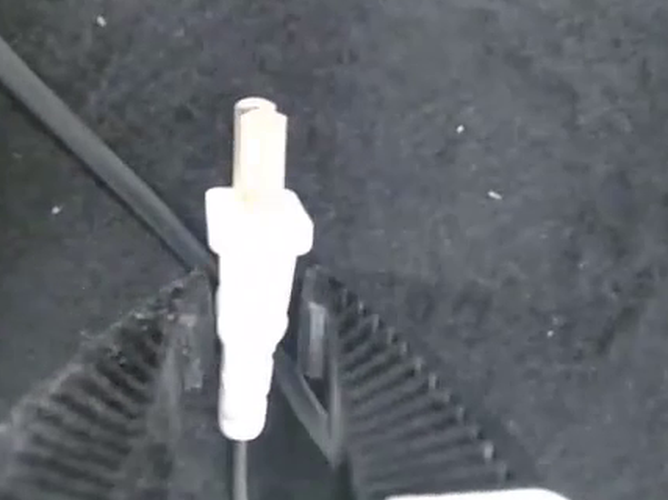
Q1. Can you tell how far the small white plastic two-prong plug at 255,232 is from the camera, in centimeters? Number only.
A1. 10.7

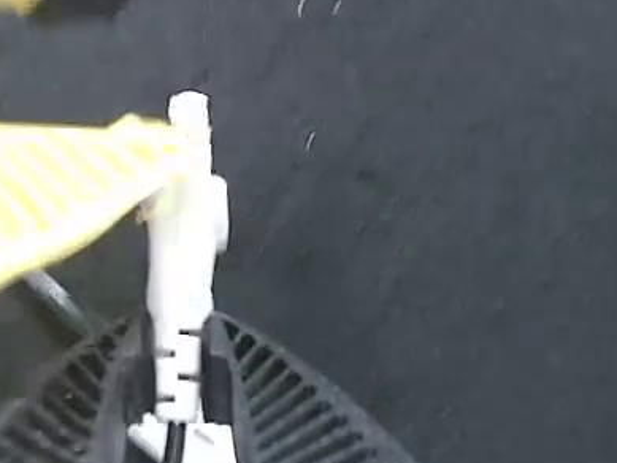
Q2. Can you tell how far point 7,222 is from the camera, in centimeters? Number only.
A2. 8.3

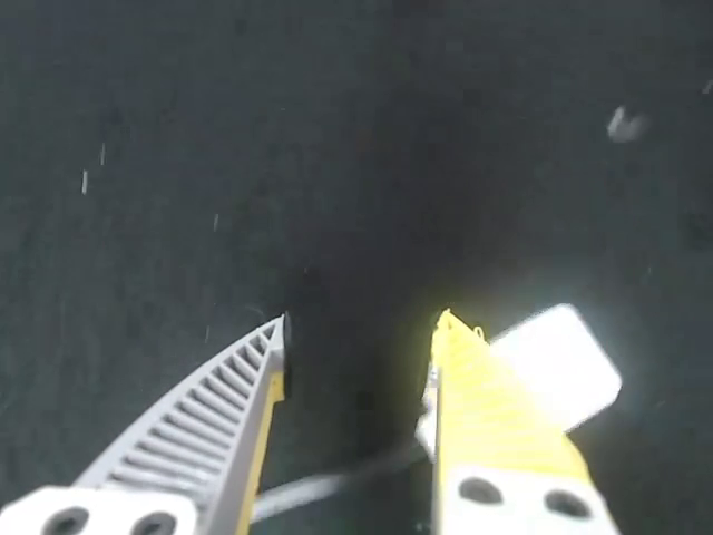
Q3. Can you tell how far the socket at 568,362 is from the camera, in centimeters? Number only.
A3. 16.4

